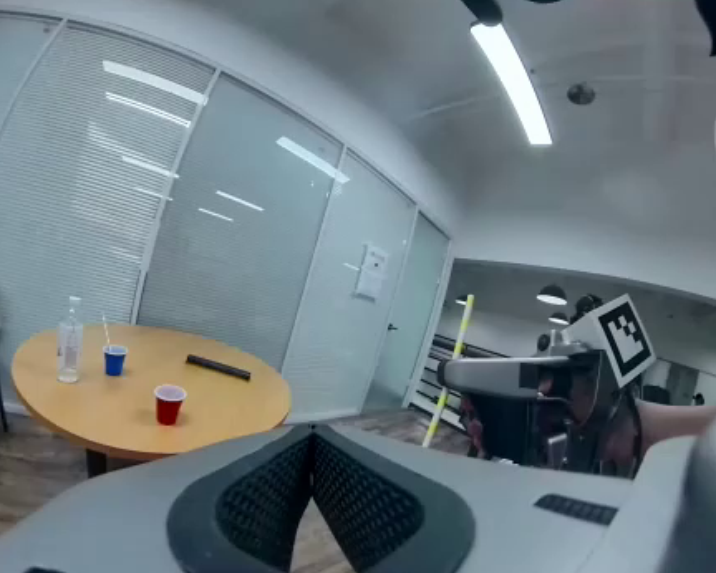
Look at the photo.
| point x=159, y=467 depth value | 0.2ft |
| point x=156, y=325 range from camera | 3.8ft |
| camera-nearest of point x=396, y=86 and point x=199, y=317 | Point x=199, y=317 |
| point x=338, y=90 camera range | 6.1ft |
